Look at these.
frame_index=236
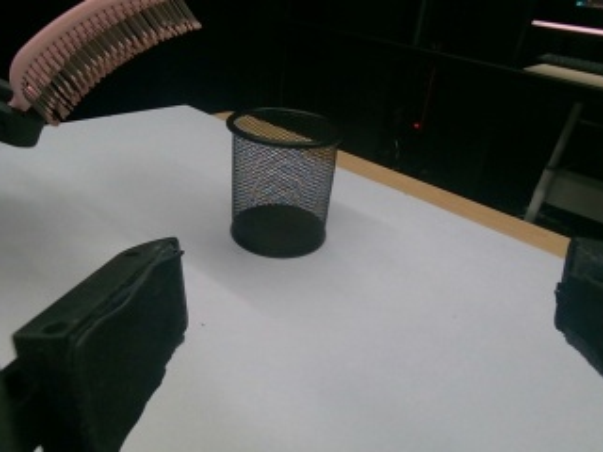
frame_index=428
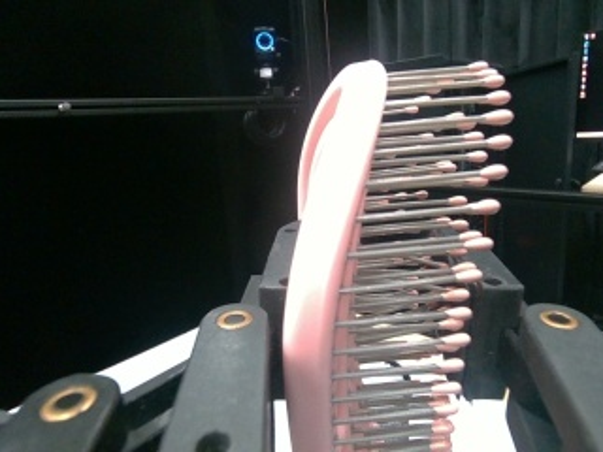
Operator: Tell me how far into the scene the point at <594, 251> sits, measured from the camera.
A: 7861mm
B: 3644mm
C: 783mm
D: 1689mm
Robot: D
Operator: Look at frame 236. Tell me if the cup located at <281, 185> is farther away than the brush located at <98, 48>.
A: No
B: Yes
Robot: B
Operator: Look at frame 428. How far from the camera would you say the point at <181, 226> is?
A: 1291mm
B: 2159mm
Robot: A
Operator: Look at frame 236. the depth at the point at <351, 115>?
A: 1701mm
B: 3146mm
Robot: A
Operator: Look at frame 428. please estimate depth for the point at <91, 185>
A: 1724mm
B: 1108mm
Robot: B
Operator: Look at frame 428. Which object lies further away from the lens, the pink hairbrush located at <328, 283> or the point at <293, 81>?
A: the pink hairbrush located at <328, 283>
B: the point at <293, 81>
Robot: B
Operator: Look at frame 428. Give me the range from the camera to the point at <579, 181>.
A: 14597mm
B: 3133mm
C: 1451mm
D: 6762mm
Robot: C
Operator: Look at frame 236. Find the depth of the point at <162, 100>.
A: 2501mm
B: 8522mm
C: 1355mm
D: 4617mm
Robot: C
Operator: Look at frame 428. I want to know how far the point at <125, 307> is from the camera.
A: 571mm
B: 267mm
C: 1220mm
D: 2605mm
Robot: C
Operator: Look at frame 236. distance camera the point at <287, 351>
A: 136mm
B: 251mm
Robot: B
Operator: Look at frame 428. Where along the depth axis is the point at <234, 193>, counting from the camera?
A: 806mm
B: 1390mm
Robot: B
